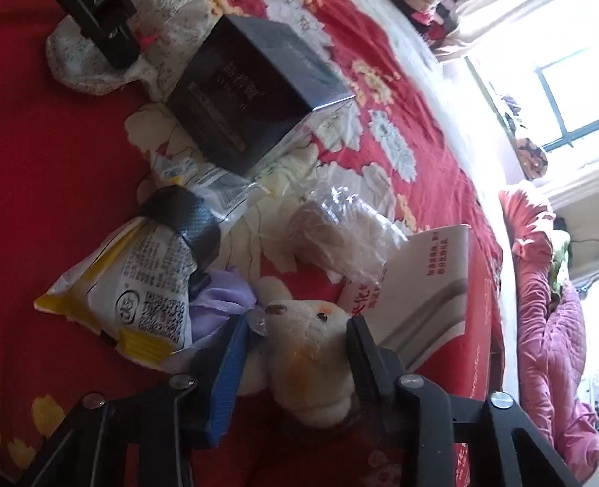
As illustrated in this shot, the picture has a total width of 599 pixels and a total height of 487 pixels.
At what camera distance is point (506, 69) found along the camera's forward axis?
232.6 cm

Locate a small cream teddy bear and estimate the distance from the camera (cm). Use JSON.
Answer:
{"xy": [305, 355], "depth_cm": 10.6}

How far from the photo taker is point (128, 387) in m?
0.096

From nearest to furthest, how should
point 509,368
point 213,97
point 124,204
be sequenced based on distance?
1. point 124,204
2. point 213,97
3. point 509,368

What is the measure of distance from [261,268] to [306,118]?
0.265 ft

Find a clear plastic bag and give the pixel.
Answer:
(340,232)

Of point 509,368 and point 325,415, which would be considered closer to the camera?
point 325,415

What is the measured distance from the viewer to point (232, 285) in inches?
5.17

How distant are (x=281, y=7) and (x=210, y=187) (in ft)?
1.082

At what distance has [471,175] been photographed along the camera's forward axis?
2.300 feet

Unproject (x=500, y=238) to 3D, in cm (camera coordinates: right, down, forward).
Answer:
(58.9, -1.6, 75.5)

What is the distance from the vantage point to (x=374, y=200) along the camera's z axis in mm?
260

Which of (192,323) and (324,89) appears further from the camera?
(324,89)

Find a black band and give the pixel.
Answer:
(185, 221)

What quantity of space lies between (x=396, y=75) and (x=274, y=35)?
393mm

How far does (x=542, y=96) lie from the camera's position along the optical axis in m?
2.306

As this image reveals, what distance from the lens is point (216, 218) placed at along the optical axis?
0.122 metres

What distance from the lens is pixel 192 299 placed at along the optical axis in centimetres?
11.5

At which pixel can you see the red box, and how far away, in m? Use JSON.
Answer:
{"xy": [424, 300], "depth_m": 0.140}

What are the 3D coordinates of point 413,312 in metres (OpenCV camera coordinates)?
(0.055, 0.034, 0.138)

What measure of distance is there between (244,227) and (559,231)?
135.5 centimetres
